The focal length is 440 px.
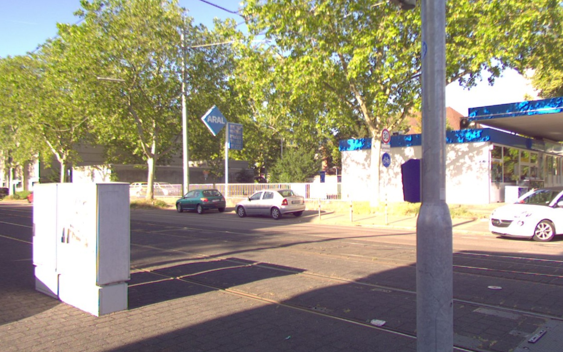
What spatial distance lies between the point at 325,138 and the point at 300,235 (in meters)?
59.1

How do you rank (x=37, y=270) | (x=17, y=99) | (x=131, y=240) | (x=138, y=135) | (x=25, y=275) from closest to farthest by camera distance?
1. (x=131, y=240)
2. (x=25, y=275)
3. (x=37, y=270)
4. (x=138, y=135)
5. (x=17, y=99)

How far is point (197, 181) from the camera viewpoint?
53.6 metres

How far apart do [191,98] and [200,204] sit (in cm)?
1276

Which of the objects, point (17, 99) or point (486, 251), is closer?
point (486, 251)

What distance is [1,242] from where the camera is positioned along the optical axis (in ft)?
39.4

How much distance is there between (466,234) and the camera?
1419 cm

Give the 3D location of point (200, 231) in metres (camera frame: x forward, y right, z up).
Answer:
(14.10, -2.49, -1.70)

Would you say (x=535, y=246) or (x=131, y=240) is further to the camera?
(x=535, y=246)

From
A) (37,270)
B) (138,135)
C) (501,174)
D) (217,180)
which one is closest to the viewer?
(37,270)

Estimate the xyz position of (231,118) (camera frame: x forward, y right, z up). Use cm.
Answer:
(3740, -408, 461)

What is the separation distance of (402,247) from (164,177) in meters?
43.9

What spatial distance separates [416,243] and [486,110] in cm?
1421

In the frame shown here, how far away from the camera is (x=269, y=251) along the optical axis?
367 inches

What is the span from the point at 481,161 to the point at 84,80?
79.4 ft

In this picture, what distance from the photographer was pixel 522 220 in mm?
11541

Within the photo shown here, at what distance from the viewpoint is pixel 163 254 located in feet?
30.5

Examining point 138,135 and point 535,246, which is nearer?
point 535,246

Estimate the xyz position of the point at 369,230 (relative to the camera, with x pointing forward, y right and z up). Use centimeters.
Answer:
(1538, 313, -186)

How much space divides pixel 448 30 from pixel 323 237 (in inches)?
402

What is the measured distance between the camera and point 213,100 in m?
35.5

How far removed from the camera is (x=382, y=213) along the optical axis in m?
20.4

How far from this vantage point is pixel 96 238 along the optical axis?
478 cm
